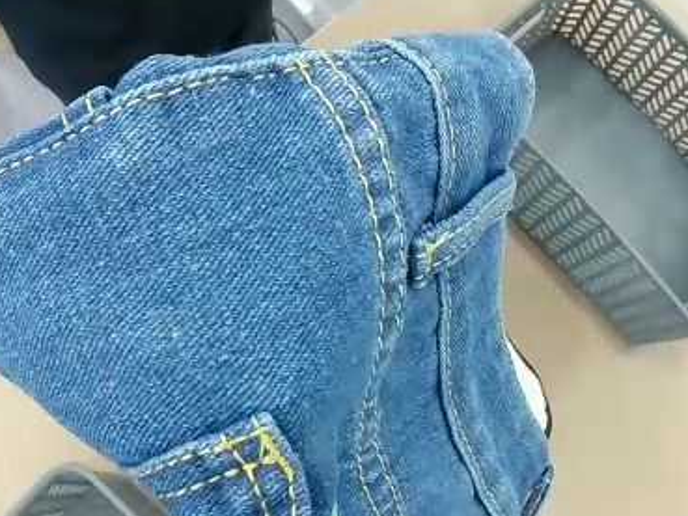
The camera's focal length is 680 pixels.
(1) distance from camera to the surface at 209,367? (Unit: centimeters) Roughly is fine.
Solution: It's about 10 cm away.
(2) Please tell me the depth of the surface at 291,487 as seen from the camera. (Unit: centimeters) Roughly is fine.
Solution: Approximately 10 cm.
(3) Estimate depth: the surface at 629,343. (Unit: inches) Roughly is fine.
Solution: It's 24 in away.
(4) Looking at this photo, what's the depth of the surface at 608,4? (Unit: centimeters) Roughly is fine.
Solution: Looks like 60 cm.
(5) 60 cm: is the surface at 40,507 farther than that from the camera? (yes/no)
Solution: No.
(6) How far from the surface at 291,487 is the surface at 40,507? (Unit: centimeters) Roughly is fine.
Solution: Straight line: 40 cm.
